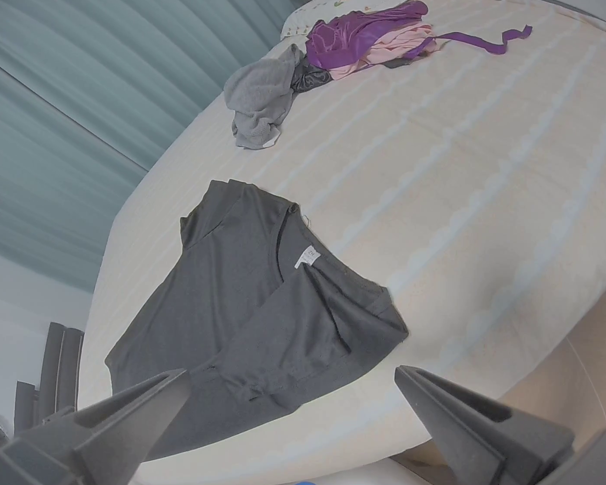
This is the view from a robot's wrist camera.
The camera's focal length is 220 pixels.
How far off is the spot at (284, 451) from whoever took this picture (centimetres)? 16.4 cm
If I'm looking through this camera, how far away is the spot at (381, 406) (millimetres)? 152 mm
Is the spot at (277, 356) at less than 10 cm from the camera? no
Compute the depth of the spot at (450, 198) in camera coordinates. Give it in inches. 8.1 in
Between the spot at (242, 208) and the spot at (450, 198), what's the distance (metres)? 0.296 m
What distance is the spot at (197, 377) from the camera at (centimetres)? 25.2 cm
